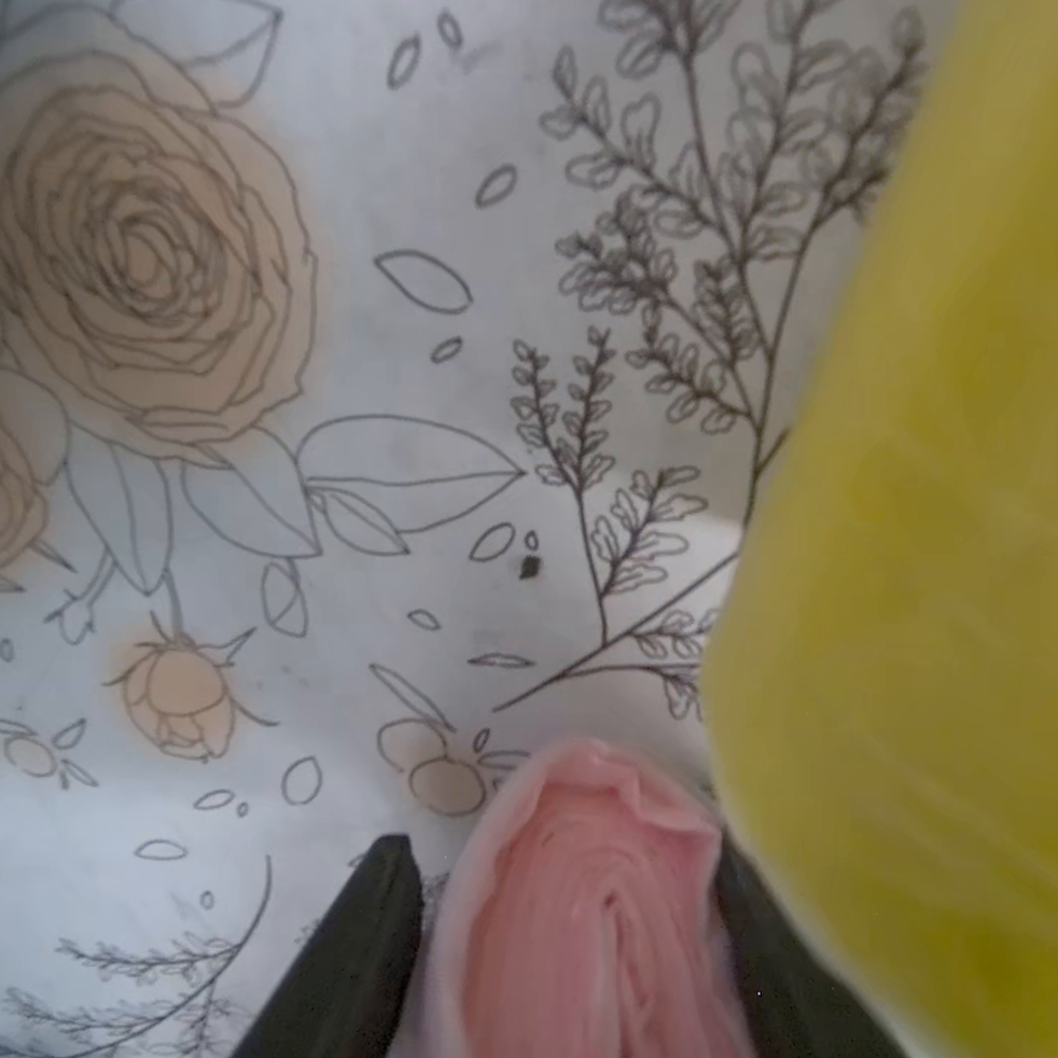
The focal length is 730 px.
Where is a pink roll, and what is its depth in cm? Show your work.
Pixel: (579, 975)
Edges: (439, 914), (715, 914)
Apparent size = 715 − 439 = 276 px
Real size ≈ 3.2 cm
Depth = focal length × real size / apparent size = 730 × 3.2 / 276 = 8.5 cm
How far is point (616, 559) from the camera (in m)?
0.085
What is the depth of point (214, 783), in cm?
10.6
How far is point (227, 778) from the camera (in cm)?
10.6
